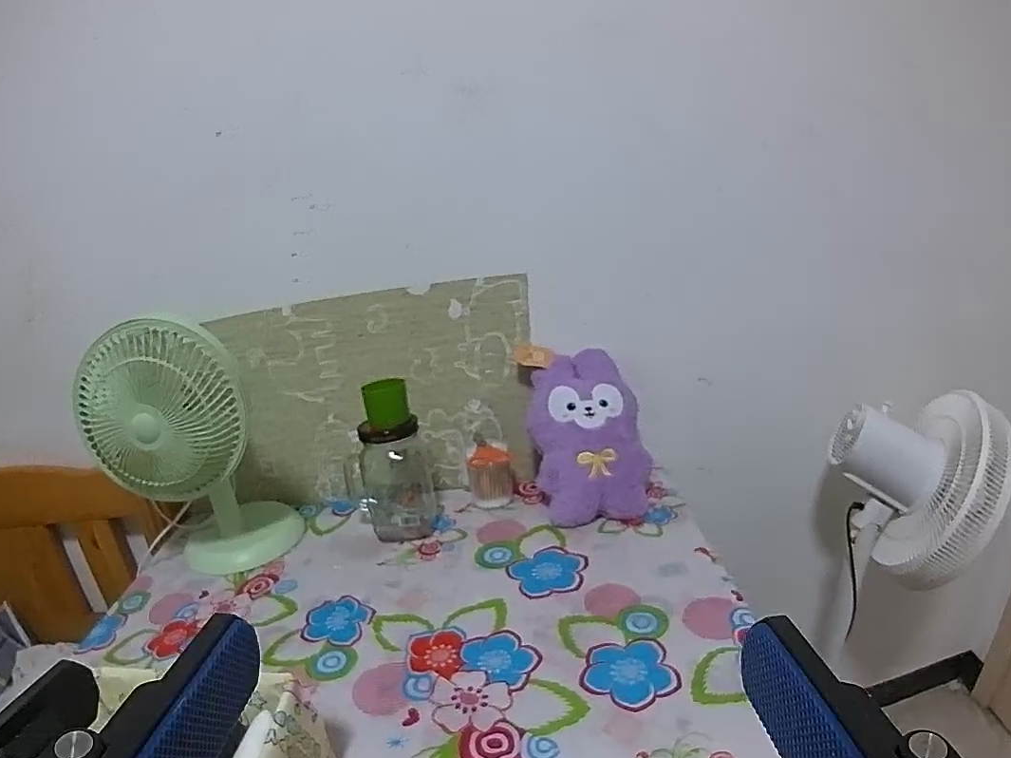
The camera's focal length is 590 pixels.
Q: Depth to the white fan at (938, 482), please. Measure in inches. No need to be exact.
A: About 24 inches.
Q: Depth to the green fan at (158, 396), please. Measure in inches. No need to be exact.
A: About 21 inches.
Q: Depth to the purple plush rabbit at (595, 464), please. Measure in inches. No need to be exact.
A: About 26 inches.
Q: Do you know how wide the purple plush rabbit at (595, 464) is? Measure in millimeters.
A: About 122 millimeters.
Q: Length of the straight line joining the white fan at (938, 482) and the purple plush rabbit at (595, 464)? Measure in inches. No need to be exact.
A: About 19 inches.
